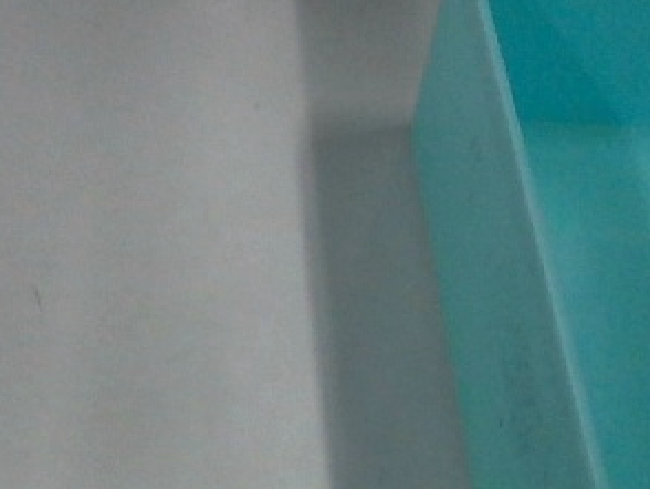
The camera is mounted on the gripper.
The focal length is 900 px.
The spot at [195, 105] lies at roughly 13.8 in from the camera.
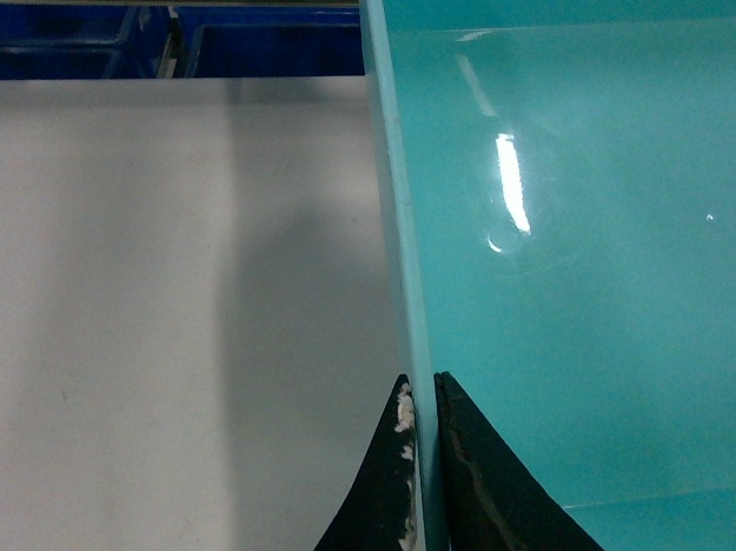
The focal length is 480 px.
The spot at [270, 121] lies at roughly 14.4 in from the camera.
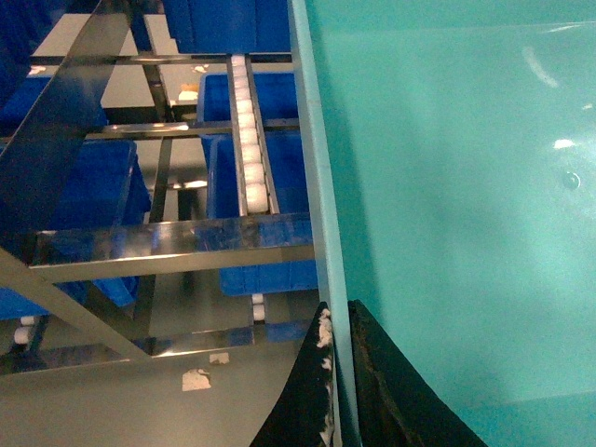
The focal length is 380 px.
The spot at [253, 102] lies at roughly 21.8 in from the camera.
